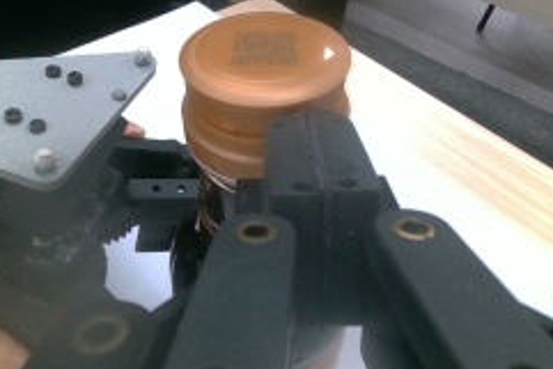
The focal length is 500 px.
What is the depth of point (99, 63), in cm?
14.9
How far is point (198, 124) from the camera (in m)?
0.132
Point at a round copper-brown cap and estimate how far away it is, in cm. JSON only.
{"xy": [287, 67], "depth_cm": 12.5}
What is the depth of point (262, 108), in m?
0.112
